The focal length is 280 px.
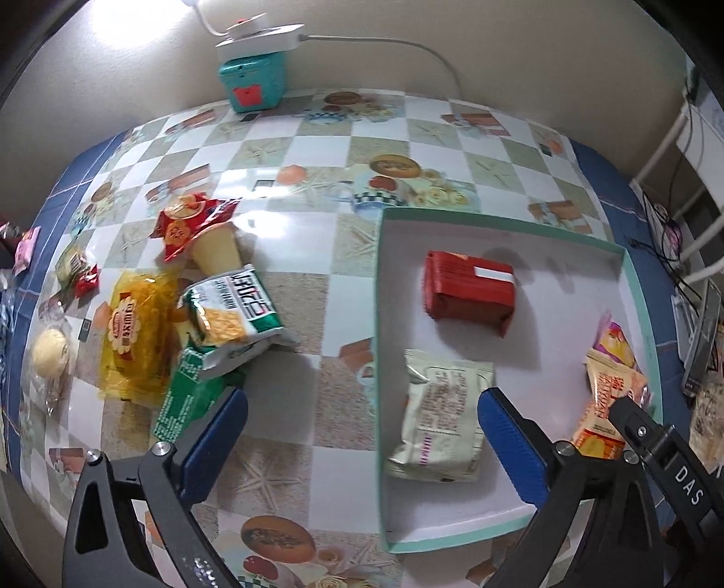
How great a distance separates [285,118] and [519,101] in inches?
14.67

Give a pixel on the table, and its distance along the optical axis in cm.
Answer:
[316,225], 22.4 cm

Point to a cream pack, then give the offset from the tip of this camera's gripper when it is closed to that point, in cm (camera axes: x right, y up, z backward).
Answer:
(441, 415), offset (4.8, -2.8, -2.3)

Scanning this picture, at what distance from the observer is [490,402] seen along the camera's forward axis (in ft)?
0.319

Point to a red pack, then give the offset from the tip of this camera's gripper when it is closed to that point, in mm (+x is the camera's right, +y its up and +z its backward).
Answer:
(470, 294), offset (71, 45, -39)

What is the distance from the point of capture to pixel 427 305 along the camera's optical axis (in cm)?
18.2

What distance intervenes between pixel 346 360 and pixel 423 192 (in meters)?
0.171

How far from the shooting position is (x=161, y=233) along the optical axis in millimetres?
168

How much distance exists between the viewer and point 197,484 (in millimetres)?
60

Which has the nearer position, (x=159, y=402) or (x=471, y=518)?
(x=471, y=518)

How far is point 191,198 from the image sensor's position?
0.627 feet

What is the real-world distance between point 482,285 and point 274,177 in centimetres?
21.7

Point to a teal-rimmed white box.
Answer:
(630, 289)

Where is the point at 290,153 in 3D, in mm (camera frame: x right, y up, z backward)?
(-76, 171, -261)

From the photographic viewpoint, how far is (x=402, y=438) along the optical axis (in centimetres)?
15.0

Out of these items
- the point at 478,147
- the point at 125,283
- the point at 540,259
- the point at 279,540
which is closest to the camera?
the point at 279,540

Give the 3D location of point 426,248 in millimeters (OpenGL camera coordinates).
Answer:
(52, 50, -215)

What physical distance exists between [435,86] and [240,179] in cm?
32.7

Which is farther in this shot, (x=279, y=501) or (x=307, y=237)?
(x=307, y=237)

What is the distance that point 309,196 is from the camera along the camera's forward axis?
0.776ft

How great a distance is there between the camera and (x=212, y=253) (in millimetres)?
181
